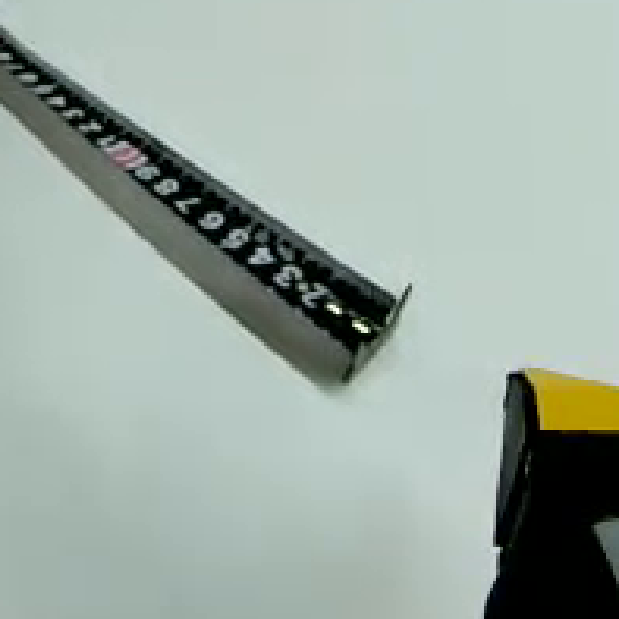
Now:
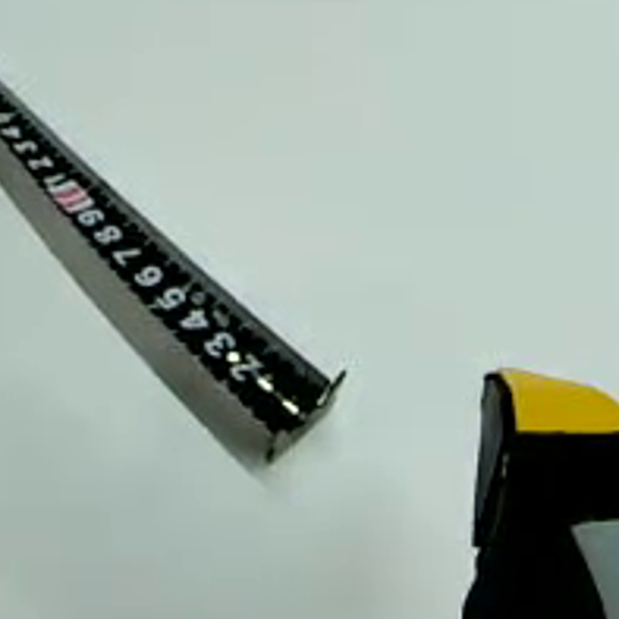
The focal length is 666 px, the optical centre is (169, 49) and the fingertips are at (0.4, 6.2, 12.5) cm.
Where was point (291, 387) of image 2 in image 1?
[359, 309]
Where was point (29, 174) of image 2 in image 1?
[82, 137]
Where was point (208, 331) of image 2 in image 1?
[273, 267]
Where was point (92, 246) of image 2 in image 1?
[152, 198]
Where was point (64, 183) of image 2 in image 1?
[116, 144]
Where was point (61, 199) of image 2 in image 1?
[117, 158]
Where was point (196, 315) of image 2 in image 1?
[261, 252]
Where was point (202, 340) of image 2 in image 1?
[270, 274]
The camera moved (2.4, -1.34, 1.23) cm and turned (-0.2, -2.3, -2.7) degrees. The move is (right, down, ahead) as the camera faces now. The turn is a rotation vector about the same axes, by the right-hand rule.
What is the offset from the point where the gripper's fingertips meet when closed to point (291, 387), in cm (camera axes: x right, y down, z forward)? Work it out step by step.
In image 1: (359, 309)
Lens distortion: large, but it mostly cancels out here
Corrected for the turn = (359, 309) rotated by (0.2, 2.3, 2.7) degrees = (375, 319)
Shift in x = 375 - 291 = 84 px
Pixels from centre = 375 - 169 = 206 px
Depth = (focal length × move right - pixels from centre × move ahead) / shift = (666 × 2.4 - 206 × 1.23) / 84 = (1598.4 - 253.38) / 84 = 1345.02 / 84 = 16.0 cm
Right of the camera ≈ 3.3 cm
Down from the camera ≈ 9.0 cm
Offset = (right, down, depth) - fingertips = (3.3, 9.0, 16.0) - (0.4, 6.2, 12.5) = (2.9, 2.8, 3.5) cm
Between the fingers? no
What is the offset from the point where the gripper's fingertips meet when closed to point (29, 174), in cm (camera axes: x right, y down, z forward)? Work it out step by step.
In image 1: (82, 137)
Lens distortion: small
Corrected for the turn = (82, 137) rotated by (0.2, 2.3, 2.7) degrees = (105, 131)
Shift in x = 105 - 29 = 76 px
Pixels from centre = 105 - 169 = -64 px
Depth = (focal length × move right - pixels from centre × move ahead) / shift = (666 × 2.4 - (-64) × 1.23) / 76 = (1598.4 - (-78.72)) / 76 = 1677.12 / 76 = 22.1 cm
Right of the camera ≈ -4.8 cm
Down from the camera ≈ 4.3 cm
Offset = (right, down, depth) - fingertips = (-4.8, 4.3, 22.1) - (0.4, 6.2, 12.5) = (-5.2, -1.9, 9.6) cm
Between the fingers? no
